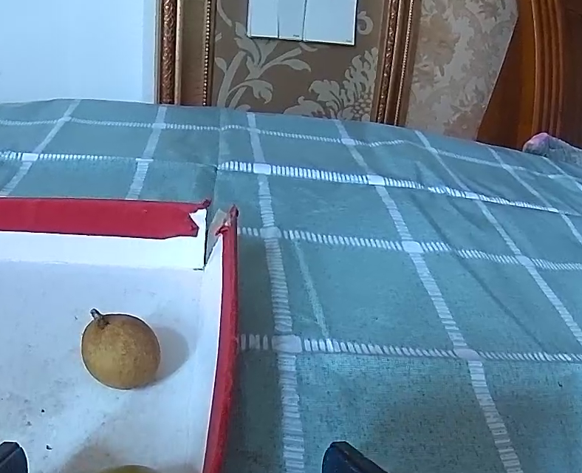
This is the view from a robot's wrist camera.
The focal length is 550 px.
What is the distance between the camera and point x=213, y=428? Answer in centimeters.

roughly 15.2 cm

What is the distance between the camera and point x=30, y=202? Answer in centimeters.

roughly 25.3 cm

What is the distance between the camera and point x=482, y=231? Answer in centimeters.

roughly 38.7 cm

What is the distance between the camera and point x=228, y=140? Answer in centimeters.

roughly 47.4 cm

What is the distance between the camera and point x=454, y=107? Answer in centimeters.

roughly 102.3 cm

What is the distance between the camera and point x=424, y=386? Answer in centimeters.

roughly 22.9 cm

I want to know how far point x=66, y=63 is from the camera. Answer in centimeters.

roughly 76.4 cm

